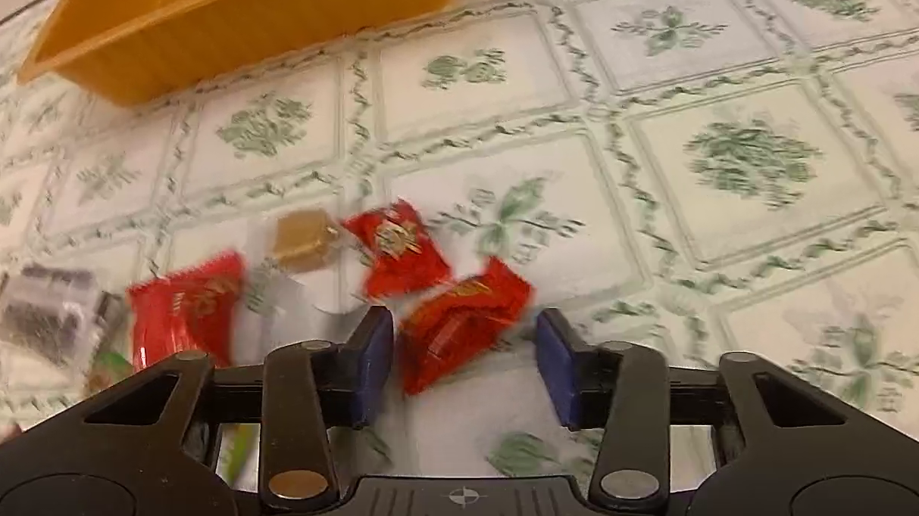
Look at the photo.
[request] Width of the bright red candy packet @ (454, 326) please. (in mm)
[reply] 21
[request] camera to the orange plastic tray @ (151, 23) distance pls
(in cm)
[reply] 23.1
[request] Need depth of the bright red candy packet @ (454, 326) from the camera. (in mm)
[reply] 161
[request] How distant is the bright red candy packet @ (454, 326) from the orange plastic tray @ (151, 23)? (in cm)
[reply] 19.9
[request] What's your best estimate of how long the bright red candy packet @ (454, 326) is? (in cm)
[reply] 4.5
